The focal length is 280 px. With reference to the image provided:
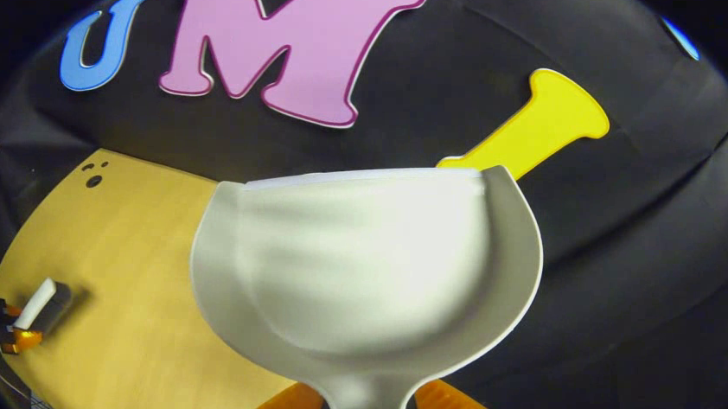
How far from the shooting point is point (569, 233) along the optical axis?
14.97 inches

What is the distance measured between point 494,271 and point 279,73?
29.8cm

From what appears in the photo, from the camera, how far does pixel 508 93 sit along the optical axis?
257 mm

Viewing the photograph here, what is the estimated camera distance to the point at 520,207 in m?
0.157

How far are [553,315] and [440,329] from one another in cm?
45.3

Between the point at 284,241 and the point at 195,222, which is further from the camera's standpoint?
the point at 195,222

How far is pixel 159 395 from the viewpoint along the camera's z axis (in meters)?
0.190

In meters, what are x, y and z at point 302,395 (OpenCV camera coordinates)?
(-0.029, 0.095, 0.093)

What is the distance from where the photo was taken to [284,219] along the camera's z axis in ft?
0.596

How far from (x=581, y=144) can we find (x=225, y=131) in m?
0.485

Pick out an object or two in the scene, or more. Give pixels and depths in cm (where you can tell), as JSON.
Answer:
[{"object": "broom", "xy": [35, 303]}, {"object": "white dustpan", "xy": [368, 265], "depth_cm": 16.8}]

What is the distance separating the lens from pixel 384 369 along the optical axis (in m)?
0.111

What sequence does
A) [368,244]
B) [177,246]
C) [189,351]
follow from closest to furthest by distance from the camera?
1. [368,244]
2. [189,351]
3. [177,246]

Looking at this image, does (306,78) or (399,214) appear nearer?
(399,214)

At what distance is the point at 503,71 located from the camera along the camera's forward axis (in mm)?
233

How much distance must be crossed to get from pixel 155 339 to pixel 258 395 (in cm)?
16.5

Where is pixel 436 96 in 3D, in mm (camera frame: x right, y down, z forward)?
(79, -141, 285)

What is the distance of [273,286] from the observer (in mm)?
162
